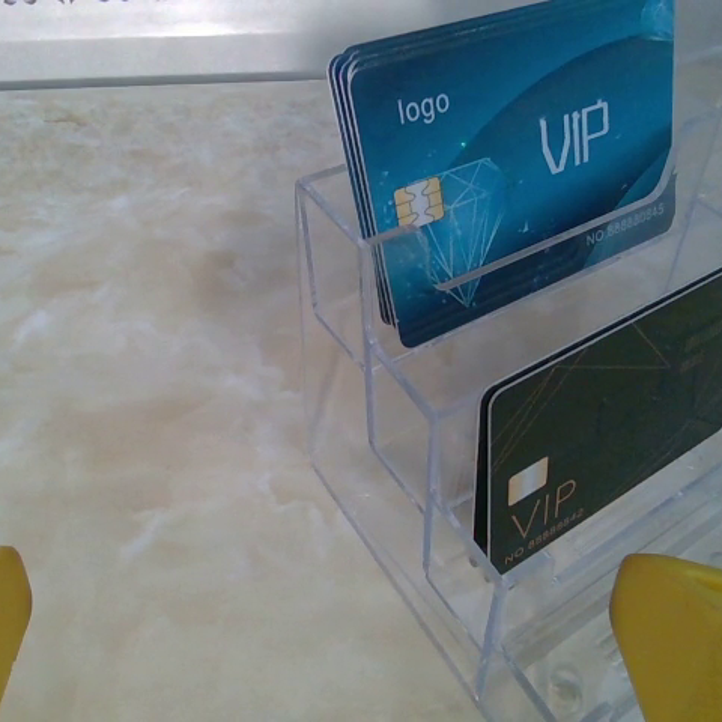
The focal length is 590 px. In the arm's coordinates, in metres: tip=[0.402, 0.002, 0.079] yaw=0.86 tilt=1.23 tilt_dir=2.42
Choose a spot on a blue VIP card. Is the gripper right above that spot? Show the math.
Blue VIP card: pixel (509, 134)
Where the gripper would land: (312, 700)
Offset right in the picture ≈ 0.038 m
Offset up in the picture ≈ 0.078 m
Picture right, in the arm's axes = (cos(yaw), sin(yaw)) = (cos(0.86), sin(0.86)) = (0.652, 0.758)
Picture up, in the arm's axes = (-sin(yaw), cos(yaw)) = (-0.758, 0.652)
Move = offset right * picture right + offset up * picture up = 0.038 * (0.652, 0.758) + 0.078 * (-0.758, 0.652) = (-0.034, 0.080) m
New position = tip + move = (0.402, 0.002) + (-0.034, 0.080) = (0.368, 0.082) m
Distance to move = sqrt((-0.034)^2 + 0.080^2) = 0.087 m
Lined up (within 0.02 m)? 0.087 >= 0.02, so no
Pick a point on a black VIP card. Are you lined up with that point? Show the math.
Black VIP card: pixel (588, 421)
Where the gripper would land: (312, 700)
Offset right in the picture ≈ 0.058 m
Offset up in the picture ≈ 0.040 m
Picture right, in the arm's axes = (cos(yaw), sin(yaw)) = (cos(0.86), sin(0.86)) = (0.652, 0.758)
Picture up, in the arm's axes = (-sin(yaw), cos(yaw)) = (-0.758, 0.652)
Move = offset right * picture right + offset up * picture up = 0.058 * (0.652, 0.758) + 0.040 * (-0.758, 0.652) = (0.007, 0.070) m
New position = tip + move = (0.402, 0.002) + (0.007, 0.070) = (0.409, 0.072) m
Distance to move = sqrt(0.007^2 + 0.070^2) = 0.070 m
Lined up (within 0.02 m)? 0.070 >= 0.02, so no
